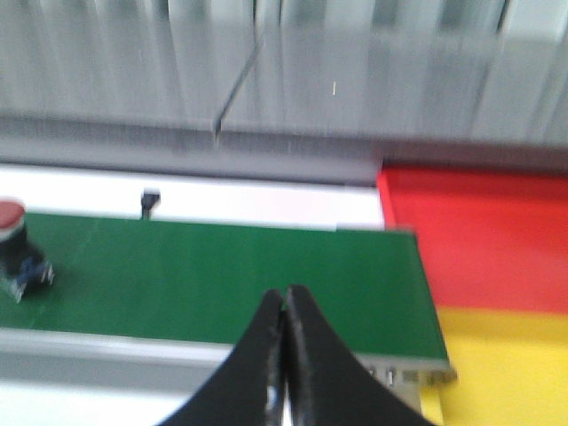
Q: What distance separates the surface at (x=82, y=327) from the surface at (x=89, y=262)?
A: Best guess: 72 mm.
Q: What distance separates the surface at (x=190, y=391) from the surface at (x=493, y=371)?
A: Best guess: 259 mm.
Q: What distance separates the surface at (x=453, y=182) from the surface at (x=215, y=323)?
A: Best guess: 397 mm.
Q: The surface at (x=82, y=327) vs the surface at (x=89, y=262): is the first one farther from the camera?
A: No
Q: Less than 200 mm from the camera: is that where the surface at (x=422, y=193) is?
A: No
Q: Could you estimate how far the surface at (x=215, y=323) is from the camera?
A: Looks like 333 mm.
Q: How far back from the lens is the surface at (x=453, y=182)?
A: It's about 587 mm away.
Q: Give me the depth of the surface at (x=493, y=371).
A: Looks like 381 mm.
